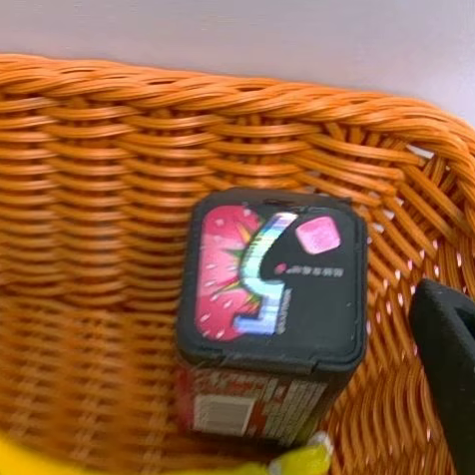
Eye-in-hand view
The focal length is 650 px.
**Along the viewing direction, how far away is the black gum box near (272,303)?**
0.156 meters.

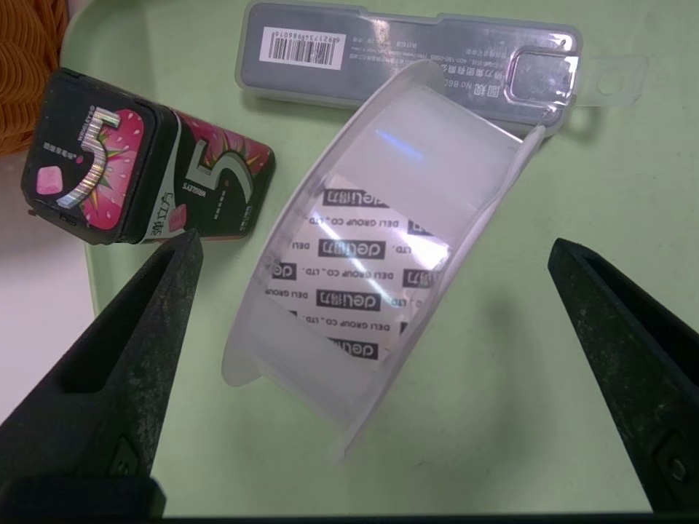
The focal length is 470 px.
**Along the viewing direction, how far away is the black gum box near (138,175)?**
0.130 meters.

